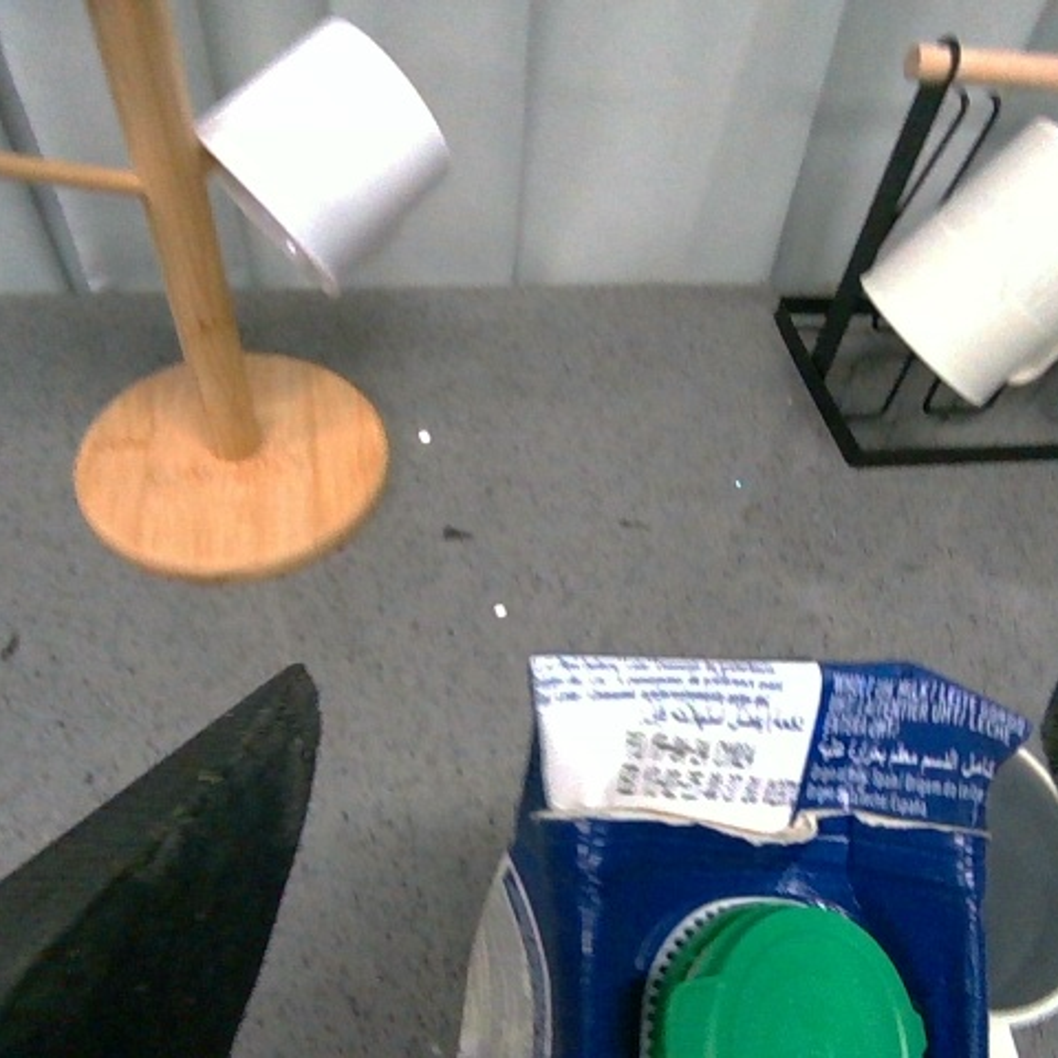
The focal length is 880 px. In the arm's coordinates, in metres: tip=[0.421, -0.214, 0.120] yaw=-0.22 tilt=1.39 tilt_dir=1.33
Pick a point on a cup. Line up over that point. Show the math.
Cup: at (1028, 258)
Where the gripper would land: (668, 747)
Gap right in the picture ≈ 0.178 m
Gap up in the picture ≈ 0.291 m
Picture right, in the arm's axes = (cos(yaw), sin(yaw)) = (cos(-0.22), sin(-0.22)) = (0.976, -0.218)
Picture up, in the arm's axes = (-sin(yaw), cos(yaw)) = (0.218, 0.976)
Move = gap right × picture right + gap up × picture up = 0.178 × (0.976, -0.218) + 0.291 × (0.218, 0.976) = (0.237, 0.245) m
New position = tip + move = (0.421, -0.214) + (0.237, 0.245) = (0.658, 0.031) m
Distance to move = √(0.237² + 0.245²) = 0.341 m
Lined up before the move (within 0.02 m)? 0.341 ≥ 0.02, so no
